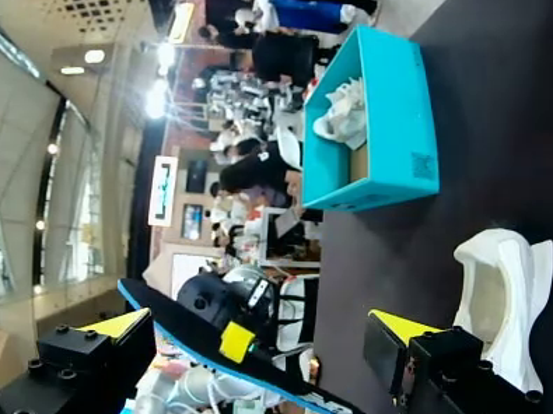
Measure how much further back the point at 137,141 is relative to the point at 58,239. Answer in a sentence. Seen from the camera, the point at 137,141 lies further off than the point at 58,239 by about 1.15 metres.
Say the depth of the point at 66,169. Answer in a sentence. Measured from the camera, the point at 66,169 is 5.28 metres away.
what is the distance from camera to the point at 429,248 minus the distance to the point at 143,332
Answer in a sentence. Behind the point at 143,332, at a greater camera distance, sits the point at 429,248, by 0.36 metres.
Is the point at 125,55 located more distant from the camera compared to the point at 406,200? yes
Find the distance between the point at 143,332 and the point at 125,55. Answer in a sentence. The point at 143,332 and the point at 125,55 sit about 6.95 metres from each other.
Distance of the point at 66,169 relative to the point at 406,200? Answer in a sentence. The direct distance between the point at 406,200 and the point at 66,169 works out to 6.85 metres.
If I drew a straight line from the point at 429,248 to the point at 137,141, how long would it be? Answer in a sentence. Going straight from the point at 429,248 to the point at 137,141 covers 6.96 metres.
